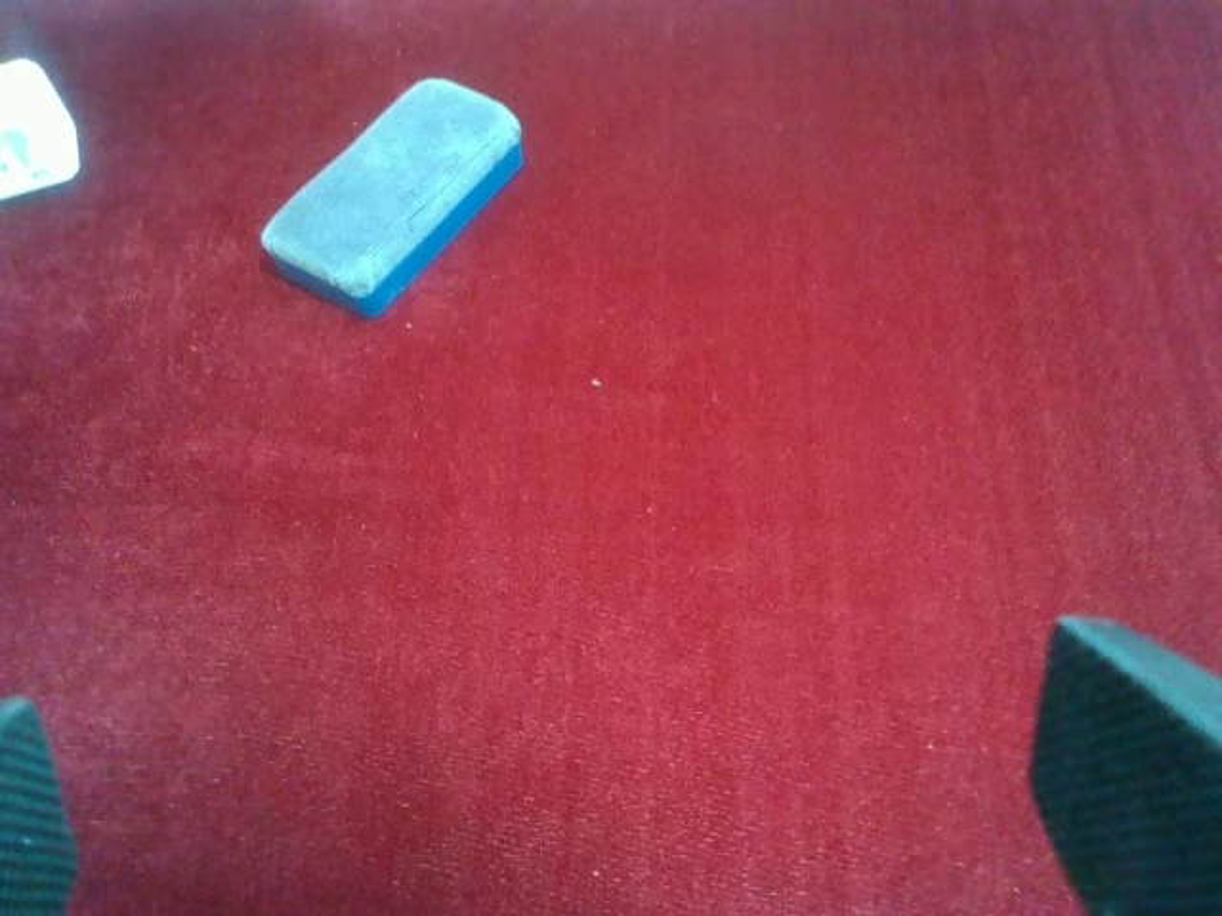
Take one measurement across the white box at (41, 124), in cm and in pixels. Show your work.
True size: about 5.3 cm
Edge pixels: (41, 65), (41, 189)
Size in the image = 189 - 65 = 124 px
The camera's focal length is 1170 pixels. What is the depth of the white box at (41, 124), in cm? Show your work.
Distance = focal length * true size / size in the image = 1170 * 5.3 / 124 = 50.0 cm
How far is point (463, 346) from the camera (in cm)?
46.6
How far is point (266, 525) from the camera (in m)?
0.42
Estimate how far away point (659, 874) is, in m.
0.35
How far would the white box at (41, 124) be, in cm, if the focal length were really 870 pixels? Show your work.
Distance = focal length * true size / size in the image = 870 * 5.3 / 124 = 37.2 cm
